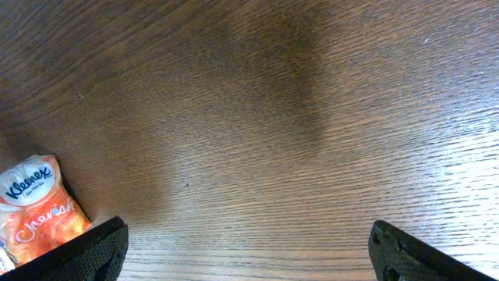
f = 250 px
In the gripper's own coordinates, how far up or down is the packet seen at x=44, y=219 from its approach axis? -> down by 6.1 centimetres
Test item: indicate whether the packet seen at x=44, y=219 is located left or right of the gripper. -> left
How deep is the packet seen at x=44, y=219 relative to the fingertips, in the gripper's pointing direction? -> ~7.2 centimetres
